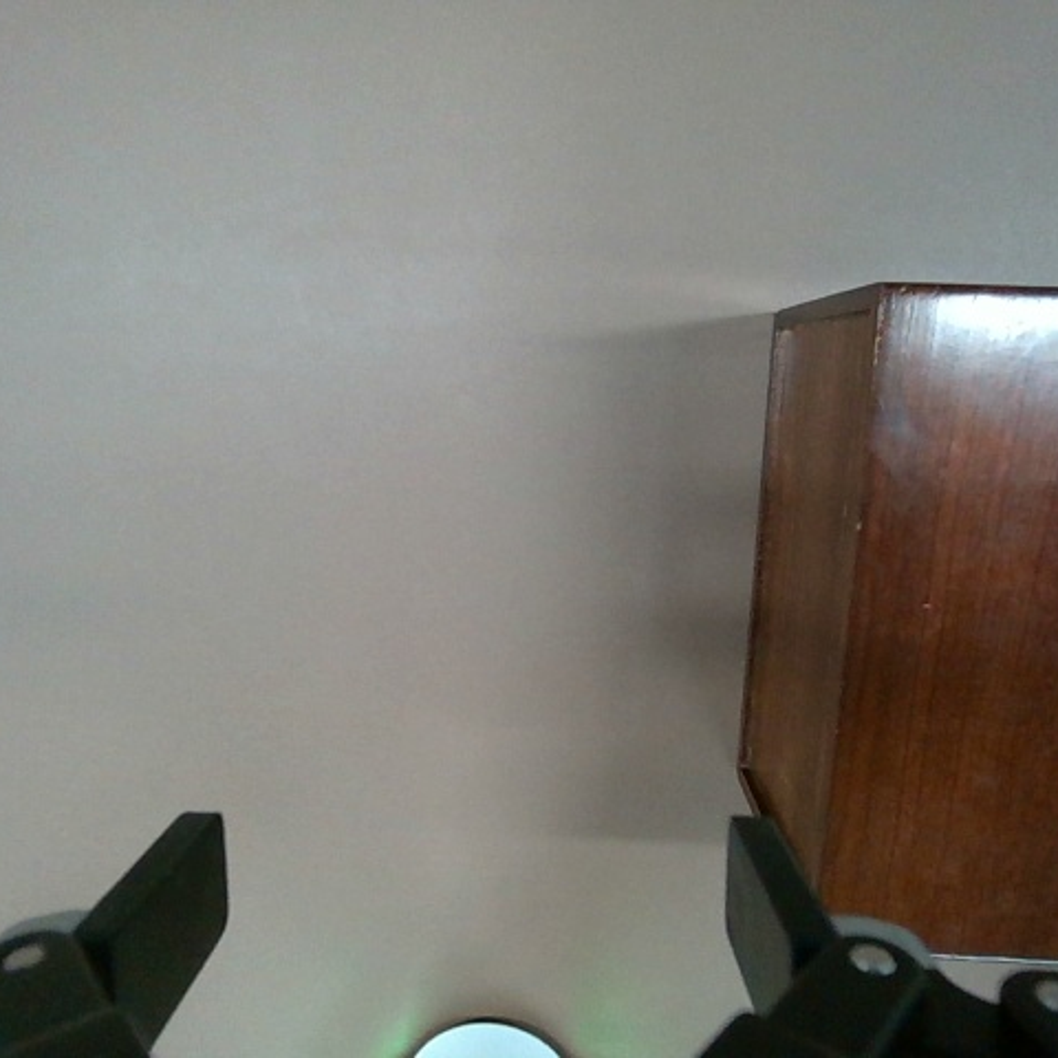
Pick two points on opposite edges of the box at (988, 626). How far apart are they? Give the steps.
True size ≈ 34.0 cm
Edges: (980, 953), (998, 288)
Size in the image = √((998 − 980)² + (953 − 288)²) = 665 px
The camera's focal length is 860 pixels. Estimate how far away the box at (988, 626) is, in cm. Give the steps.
Depth = focal length × true size ÷ size in the image = 860 × 34.0 ÷ 665 = 44.0 cm
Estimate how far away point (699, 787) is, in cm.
66.5
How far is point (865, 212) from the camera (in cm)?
58.0
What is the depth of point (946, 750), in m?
0.43
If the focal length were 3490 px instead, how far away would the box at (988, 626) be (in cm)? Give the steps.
Depth = focal length × true size ÷ size in the image = 3490 × 34.0 ÷ 665 = 178.4 cm
